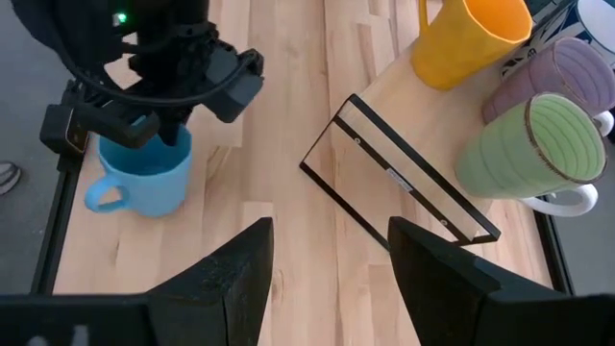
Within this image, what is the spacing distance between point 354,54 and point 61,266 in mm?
534

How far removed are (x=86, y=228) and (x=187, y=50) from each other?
0.253 m

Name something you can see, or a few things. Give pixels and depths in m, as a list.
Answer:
- blue coffee mug [144, 178]: 0.288 m

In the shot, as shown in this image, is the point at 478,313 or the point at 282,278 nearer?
the point at 478,313

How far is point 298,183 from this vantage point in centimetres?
45.8

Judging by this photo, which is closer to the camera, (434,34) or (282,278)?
(434,34)

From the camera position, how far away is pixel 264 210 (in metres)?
0.430

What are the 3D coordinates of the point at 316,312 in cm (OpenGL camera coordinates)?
(1.5, -18.0, -40.7)

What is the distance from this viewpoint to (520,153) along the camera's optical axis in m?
0.271

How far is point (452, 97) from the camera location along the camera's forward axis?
394 millimetres

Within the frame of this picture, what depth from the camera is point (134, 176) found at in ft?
0.935

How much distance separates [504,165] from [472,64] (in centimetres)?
12.5

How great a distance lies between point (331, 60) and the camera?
55.0 cm

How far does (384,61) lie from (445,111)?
0.805ft

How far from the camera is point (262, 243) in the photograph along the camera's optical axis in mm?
84

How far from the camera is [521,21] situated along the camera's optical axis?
336 mm

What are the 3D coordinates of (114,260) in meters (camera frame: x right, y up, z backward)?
(-0.222, -0.100, -0.360)

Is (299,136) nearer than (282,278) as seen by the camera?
No
